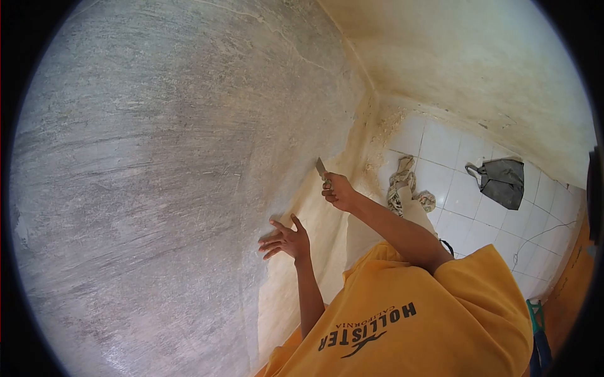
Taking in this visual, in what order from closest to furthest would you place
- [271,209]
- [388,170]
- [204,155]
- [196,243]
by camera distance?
[204,155] → [196,243] → [271,209] → [388,170]

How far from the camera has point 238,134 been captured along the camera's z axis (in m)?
0.30

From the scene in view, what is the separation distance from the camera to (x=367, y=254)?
0.58m

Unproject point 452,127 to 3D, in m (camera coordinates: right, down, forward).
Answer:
(1.041, -0.484, 1.026)

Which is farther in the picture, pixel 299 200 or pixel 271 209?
pixel 299 200

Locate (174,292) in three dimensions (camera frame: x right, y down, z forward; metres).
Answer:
(-0.243, 0.180, 0.263)

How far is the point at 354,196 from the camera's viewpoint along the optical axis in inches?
18.57

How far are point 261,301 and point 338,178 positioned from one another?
521mm

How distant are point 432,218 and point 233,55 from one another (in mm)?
1506

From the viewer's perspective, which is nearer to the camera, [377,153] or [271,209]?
[271,209]

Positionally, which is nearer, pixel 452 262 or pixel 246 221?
pixel 452 262

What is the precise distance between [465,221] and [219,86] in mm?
1627

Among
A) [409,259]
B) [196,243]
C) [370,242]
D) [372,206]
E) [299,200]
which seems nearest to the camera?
[196,243]

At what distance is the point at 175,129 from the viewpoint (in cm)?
19.8

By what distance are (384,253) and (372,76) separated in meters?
0.84

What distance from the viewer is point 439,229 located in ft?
3.96

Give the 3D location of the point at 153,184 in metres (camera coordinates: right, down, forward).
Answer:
(-0.199, -0.015, 0.194)

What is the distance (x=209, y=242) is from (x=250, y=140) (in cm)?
20.6

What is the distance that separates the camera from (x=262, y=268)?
1.800ft

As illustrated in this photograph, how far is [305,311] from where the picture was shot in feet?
1.55

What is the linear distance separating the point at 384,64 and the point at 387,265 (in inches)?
30.09

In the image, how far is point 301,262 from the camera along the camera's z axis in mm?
547

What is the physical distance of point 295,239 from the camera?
562 mm
